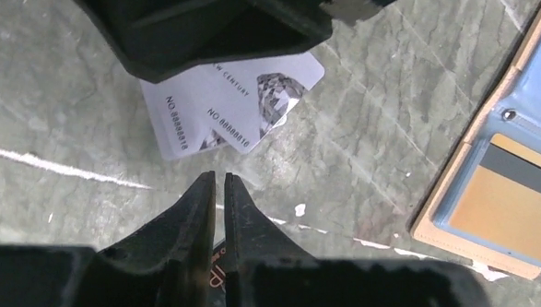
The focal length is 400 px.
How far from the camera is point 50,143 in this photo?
161mm

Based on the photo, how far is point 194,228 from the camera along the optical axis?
0.09 m

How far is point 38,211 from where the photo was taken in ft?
0.56

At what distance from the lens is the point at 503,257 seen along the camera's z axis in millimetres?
249

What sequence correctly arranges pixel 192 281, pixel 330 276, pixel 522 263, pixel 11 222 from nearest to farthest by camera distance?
pixel 330 276, pixel 192 281, pixel 11 222, pixel 522 263

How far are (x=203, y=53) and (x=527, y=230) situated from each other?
217 mm

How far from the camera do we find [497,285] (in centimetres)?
26.5

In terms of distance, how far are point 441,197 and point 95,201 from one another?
17.7 centimetres

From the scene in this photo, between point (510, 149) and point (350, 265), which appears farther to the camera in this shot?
point (510, 149)

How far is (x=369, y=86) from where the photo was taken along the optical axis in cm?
19.2

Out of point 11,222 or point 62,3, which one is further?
point 11,222

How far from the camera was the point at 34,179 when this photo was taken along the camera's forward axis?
165 mm

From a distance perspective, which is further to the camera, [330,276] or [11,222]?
[11,222]

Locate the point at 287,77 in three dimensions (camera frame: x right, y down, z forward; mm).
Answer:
(7, -34, 179)

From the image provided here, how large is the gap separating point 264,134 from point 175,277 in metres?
0.13

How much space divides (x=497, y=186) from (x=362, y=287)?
21.8 centimetres

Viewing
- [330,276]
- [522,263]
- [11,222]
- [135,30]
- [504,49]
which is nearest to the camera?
[330,276]

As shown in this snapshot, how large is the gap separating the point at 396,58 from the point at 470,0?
0.04 m

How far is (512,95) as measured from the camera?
0.21 meters

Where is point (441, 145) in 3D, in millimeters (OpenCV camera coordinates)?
(89, -5, 216)

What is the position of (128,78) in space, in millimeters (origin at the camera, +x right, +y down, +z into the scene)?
(-60, -31, 161)

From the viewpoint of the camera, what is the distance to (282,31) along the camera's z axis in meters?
0.09

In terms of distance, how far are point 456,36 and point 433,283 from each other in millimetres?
191
